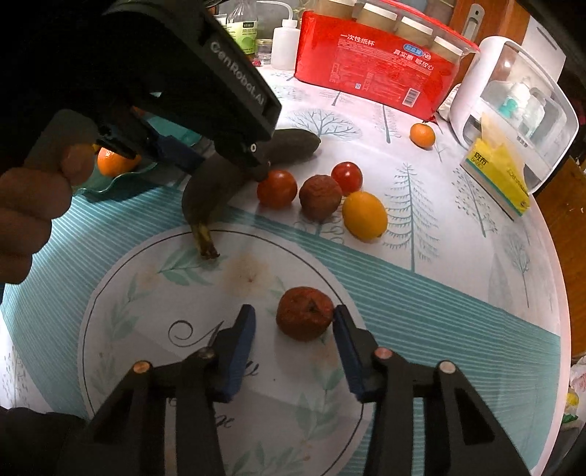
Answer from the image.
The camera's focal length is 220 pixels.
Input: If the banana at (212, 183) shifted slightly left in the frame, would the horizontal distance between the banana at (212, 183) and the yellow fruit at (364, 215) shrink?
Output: No.
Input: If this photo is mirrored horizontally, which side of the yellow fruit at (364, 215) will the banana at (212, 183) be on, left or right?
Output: Right.
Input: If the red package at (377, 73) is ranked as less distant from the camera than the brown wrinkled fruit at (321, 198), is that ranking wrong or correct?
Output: Wrong.
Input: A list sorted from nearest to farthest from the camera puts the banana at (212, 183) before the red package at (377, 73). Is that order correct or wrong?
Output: Correct.
